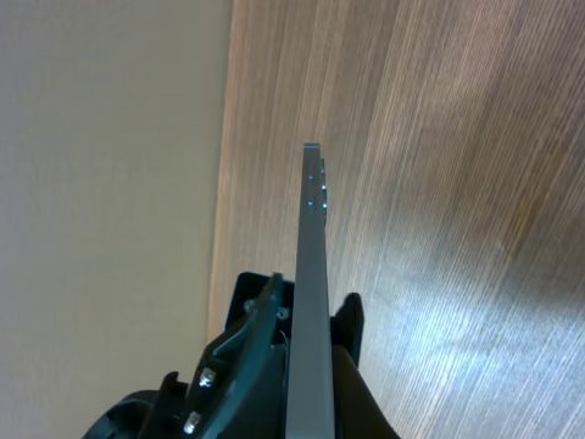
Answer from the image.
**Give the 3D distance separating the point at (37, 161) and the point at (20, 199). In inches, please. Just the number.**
1.7

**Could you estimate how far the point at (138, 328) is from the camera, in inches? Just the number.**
23.4

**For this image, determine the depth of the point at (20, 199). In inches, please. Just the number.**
16.4

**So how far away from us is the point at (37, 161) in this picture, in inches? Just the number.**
16.3

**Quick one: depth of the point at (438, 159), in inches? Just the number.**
12.6

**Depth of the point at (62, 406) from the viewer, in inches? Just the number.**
22.1

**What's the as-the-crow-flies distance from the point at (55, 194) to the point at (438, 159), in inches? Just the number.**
15.6

